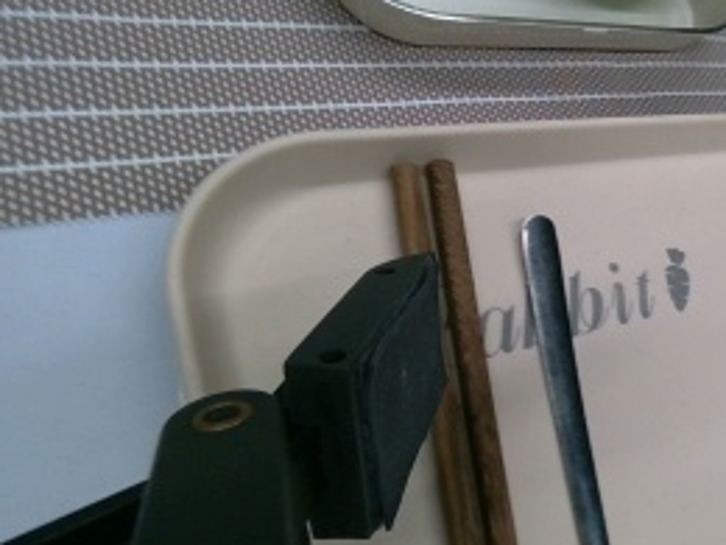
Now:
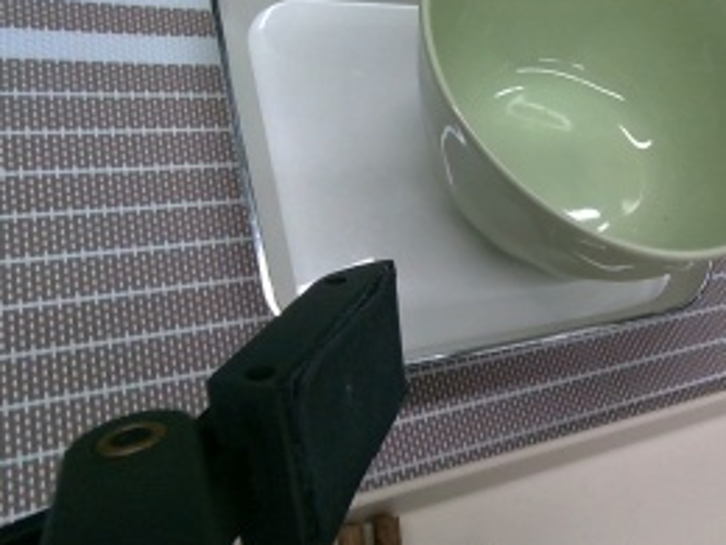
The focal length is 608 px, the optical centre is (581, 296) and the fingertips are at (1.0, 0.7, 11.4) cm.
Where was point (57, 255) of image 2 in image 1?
out of view
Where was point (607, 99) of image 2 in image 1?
out of view
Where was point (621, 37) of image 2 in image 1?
out of view
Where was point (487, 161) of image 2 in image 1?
out of view
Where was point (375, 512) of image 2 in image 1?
[432, 157]
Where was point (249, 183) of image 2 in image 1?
out of view
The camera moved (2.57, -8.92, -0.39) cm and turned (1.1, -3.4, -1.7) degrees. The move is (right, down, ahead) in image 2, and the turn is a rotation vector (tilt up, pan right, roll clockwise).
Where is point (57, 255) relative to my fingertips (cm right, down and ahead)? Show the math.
In image 1: out of view, so can't triangulate
Estimated depth ~ 15.6 cm
Right of the camera ~ -13.6 cm
Down from the camera ~ -1.1 cm
Offset = (right, down, depth) - fingertips = (-13.6, -1.1, 15.6) - (1.0, 0.7, 11.4) = (-14.6, -1.8, 4.2) cm
Between the fingers? no
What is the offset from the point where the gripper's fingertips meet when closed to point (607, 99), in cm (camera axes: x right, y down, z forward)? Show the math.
In image 1: out of view, so can't triangulate
Estimated depth ~ 23.3 cm
Right of the camera = (x - centre x) * depth / focal length = (607 - 581) * 23.3 / 608 = 1.0 cm
Down from the camera = (y - centre y) * depth / focal length = (99 - 296) * 23.3 / 608 = -7.5 cm
Offset = (right, down, depth) - fingertips = (1.0, -7.5, 23.3) - (1.0, 0.7, 11.4) = (0.0, -8.2, 11.9) cm
Between the fingers? no
